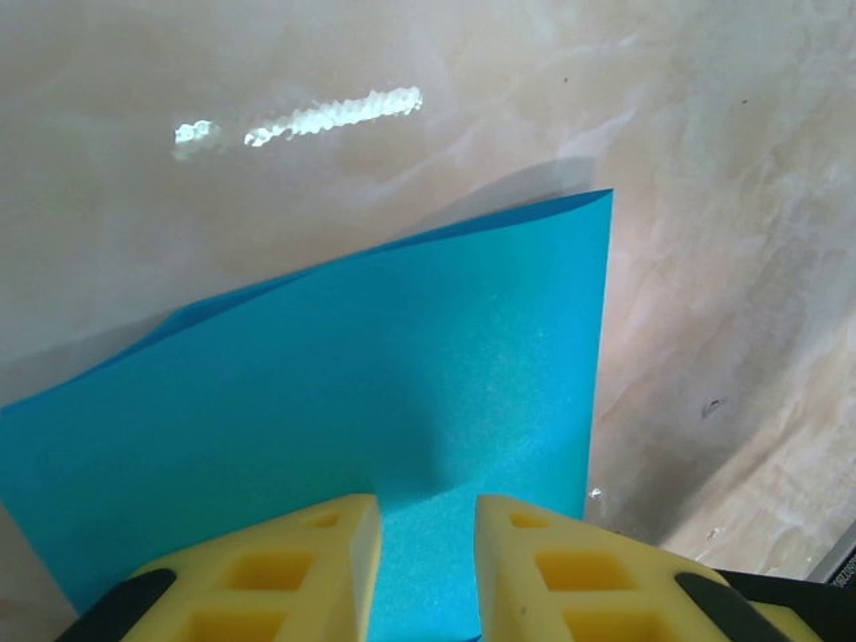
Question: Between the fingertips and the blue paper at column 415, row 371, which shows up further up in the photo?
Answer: the blue paper at column 415, row 371

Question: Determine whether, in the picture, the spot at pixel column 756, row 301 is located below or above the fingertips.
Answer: above

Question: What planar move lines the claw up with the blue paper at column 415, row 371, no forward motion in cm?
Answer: left: 0.1cm and up: 2.8cm

